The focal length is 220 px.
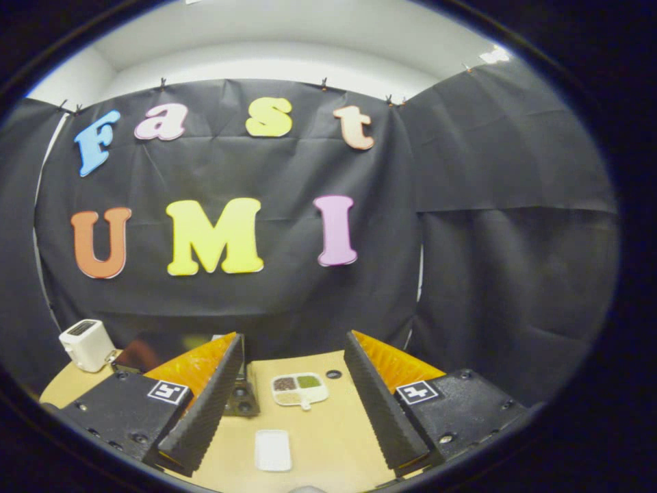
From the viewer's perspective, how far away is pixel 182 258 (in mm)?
665

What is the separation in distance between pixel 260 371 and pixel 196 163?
0.902m

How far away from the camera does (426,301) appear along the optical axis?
3.063ft

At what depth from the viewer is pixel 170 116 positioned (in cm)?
57.0

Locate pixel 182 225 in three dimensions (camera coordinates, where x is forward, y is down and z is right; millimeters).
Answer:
(666, -90, -521)

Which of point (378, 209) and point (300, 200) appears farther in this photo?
point (378, 209)

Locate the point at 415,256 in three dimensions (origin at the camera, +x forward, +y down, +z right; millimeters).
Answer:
(969, 51, 408)

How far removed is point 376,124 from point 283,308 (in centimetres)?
105.0

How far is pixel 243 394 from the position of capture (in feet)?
1.091

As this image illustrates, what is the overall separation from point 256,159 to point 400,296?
2.987 feet

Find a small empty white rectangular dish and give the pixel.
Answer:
(272, 450)

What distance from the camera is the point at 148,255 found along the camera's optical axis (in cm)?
60.3

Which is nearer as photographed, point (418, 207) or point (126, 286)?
point (126, 286)

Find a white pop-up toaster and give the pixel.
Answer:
(86, 344)

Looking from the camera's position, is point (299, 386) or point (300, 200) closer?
point (299, 386)

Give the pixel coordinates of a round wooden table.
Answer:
[330, 437]

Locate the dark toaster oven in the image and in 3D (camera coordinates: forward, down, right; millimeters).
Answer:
(146, 353), at (551, 509, -714)

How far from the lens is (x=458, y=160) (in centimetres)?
70.3

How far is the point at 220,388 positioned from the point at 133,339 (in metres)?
0.919

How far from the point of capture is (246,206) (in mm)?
761

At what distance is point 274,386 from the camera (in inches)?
20.43
